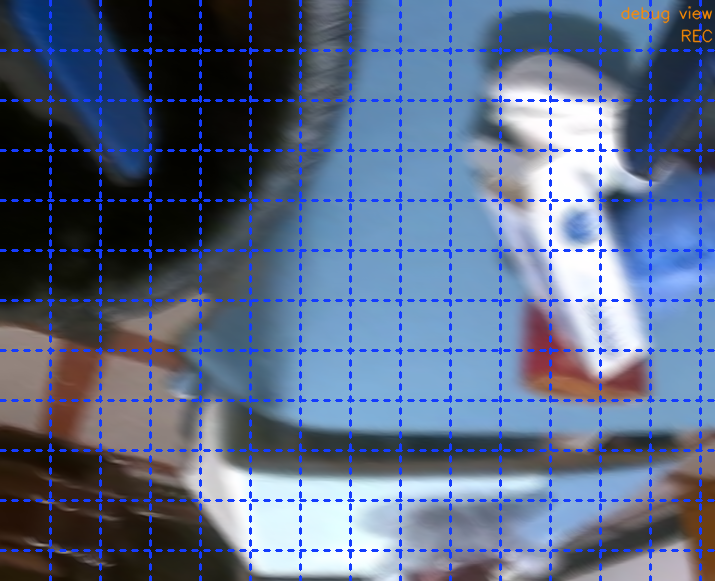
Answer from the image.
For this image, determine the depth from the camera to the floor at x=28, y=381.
approximately 139 centimetres
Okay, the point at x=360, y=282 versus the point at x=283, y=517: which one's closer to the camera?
the point at x=360, y=282
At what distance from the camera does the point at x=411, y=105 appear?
approximately 25 centimetres
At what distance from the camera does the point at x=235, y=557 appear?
approximately 219 centimetres
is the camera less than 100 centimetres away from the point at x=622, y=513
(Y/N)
N
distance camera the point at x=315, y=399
approximately 46 centimetres
